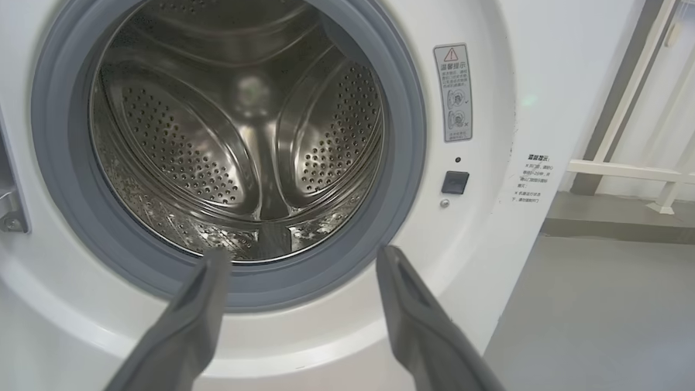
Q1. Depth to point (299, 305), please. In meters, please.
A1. 0.401m

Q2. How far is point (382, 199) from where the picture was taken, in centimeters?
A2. 36.0cm

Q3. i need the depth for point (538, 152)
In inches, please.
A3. 13.6in

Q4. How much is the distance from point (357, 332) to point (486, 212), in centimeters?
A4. 18.7cm

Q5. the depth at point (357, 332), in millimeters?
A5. 422mm

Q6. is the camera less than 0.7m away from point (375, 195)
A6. yep

